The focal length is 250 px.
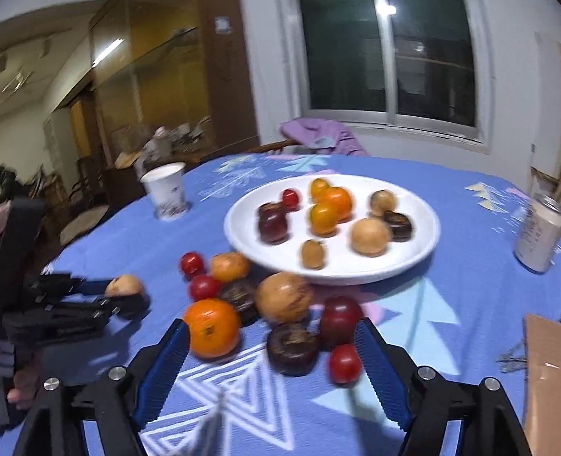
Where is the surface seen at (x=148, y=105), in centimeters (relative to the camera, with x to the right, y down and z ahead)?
(-84.4, -82.9, 136.3)

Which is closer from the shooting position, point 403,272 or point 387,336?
point 387,336

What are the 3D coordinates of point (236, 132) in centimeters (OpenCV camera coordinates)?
(-24.6, -55.0, 137.4)

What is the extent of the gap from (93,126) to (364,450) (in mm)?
4428

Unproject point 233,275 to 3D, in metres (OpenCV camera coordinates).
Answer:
(-0.044, 0.045, 0.235)

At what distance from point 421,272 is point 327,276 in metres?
0.120

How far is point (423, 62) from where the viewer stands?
1.027m

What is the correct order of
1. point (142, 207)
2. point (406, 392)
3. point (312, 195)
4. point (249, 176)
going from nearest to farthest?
1. point (406, 392)
2. point (312, 195)
3. point (142, 207)
4. point (249, 176)

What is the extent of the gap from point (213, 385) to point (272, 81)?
5.124 feet

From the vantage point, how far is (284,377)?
159 millimetres

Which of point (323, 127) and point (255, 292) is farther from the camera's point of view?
point (323, 127)

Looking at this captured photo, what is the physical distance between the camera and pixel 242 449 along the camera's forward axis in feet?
0.365

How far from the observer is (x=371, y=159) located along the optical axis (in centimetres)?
57.6

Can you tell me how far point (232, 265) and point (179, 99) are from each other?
1374 mm

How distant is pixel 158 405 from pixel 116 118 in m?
2.082

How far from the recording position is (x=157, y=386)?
2.77 inches

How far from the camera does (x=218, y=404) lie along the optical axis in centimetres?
14.1

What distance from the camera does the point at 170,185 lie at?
38.0cm

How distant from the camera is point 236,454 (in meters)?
0.108

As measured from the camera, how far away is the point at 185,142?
1.544 m

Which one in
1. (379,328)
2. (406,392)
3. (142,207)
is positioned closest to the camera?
(406,392)

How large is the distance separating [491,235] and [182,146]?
1565 mm

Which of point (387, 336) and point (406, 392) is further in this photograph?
point (387, 336)
